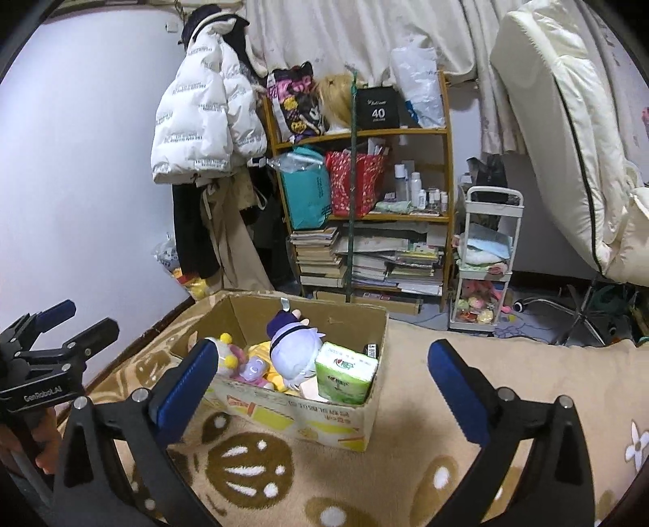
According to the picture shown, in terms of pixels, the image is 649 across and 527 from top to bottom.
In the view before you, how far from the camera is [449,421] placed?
0.243m

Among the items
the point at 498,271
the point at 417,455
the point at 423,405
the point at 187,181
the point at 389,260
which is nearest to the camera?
the point at 417,455

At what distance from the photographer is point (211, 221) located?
3.313 feet

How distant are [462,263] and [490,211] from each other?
20.7 centimetres

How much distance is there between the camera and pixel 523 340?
0.327m

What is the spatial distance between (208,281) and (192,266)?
0.113 metres

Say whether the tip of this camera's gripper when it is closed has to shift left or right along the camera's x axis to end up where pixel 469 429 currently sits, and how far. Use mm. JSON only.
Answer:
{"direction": "right", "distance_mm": 49}

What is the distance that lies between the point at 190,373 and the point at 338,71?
3.971 ft

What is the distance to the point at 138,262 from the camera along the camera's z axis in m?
0.994

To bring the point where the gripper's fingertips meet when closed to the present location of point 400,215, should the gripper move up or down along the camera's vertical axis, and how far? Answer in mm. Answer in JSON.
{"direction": "up", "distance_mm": 242}

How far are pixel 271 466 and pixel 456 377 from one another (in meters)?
0.267

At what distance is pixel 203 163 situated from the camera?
2.300 feet

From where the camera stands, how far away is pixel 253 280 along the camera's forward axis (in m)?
1.185

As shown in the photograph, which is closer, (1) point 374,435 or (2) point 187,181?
(1) point 374,435

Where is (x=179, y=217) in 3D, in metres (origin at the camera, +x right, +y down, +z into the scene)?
(-0.626, -0.227, 0.944)

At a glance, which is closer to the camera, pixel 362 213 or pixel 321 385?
pixel 321 385

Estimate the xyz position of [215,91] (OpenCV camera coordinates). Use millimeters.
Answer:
(-382, -637, 665)

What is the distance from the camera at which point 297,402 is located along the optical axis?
0.200 m

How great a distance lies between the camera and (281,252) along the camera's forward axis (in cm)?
122.0

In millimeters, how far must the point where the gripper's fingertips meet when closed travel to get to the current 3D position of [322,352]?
96

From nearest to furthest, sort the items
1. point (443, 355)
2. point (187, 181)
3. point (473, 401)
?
1. point (473, 401)
2. point (443, 355)
3. point (187, 181)

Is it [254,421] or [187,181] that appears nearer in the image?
[254,421]

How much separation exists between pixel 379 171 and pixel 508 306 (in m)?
0.841

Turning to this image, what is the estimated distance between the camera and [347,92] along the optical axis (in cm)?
75.8

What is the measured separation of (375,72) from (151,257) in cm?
132.5

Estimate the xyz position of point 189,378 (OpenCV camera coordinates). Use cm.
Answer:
(-4.9, 4.0, 7.6)

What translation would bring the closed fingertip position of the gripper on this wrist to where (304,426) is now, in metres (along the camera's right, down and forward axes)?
(-0.021, 0.129, 0.097)
